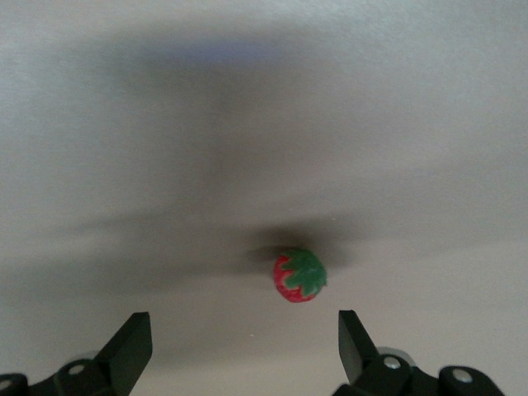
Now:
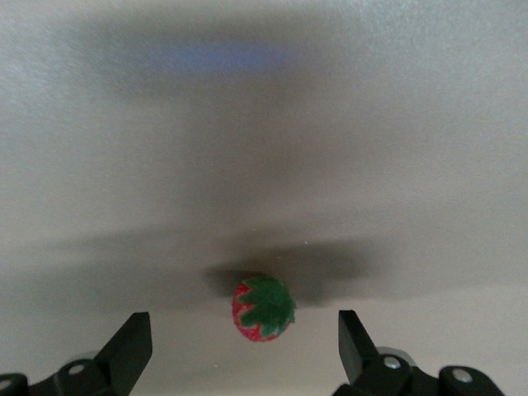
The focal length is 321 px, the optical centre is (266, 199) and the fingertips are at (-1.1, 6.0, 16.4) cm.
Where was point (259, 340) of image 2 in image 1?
[299, 300]
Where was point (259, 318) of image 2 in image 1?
[300, 281]
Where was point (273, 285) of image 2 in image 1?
[308, 255]
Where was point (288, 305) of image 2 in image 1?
[322, 270]
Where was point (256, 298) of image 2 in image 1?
[296, 265]
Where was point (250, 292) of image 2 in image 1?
[291, 261]
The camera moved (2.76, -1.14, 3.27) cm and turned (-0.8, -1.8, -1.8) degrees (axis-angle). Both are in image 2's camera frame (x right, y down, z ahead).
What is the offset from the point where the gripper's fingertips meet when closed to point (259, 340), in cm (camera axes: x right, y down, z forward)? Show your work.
In image 1: (299, 300)
Lens distortion: small
Corrected for the turn = (299, 300) rotated by (0.8, 1.8, 1.8) degrees = (306, 297)
Disparity in x = 306 - 259 = 47 px
Pixels from centre = 306 - 266 = 40 px
Depth = (focal length * move right - pixels from centre * move ahead) / disparity = (321 * 2.76 - 40 * 3.27) / 47 = (885.96 - 130.8) / 47 = 755.16 / 47 = 16.1 cm
Right of the camera = (x - centre x) * depth / focal length = (259 - 266) * 16.1 / 321 = -0.4 cm
Down from the camera = (y - centre y) * depth / focal length = (340 - 199) * 16.1 / 321 = 7.1 cm
Offset = (right, down, depth) - fingertips = (-0.4, 7.1, 16.1) - (-1.1, 6.0, 16.4) = (0.7, 1.1, -0.3) cm
Is that point where the fingertips would close? maybe
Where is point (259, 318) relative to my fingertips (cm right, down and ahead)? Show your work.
In image 1: (300, 281)
Lens distortion: small
Corrected for the turn = (300, 281) rotated by (0.8, 1.8, 1.8) degrees = (308, 278)
Disparity in x = 308 - 259 = 49 px
Pixels from centre = 308 - 266 = 42 px
Depth = (focal length * move right - pixels from centre * move ahead) / disparity = (321 * 2.76 - 42 * 3.27) / 49 = (885.96 - 137.34) / 49 = 748.62 / 49 = 15.3 cm
Right of the camera = (x - centre x) * depth / focal length = (259 - 266) * 15.3 / 321 = -0.3 cm
Down from the camera = (y - centre y) * depth / focal length = (318 - 199) * 15.3 / 321 = 5.7 cm
Offset = (right, down, depth) - fingertips = (-0.3, 5.7, 15.3) - (-1.1, 6.0, 16.4) = (0.8, -0.3, -1.1) cm
Is that point where the fingertips would close? yes
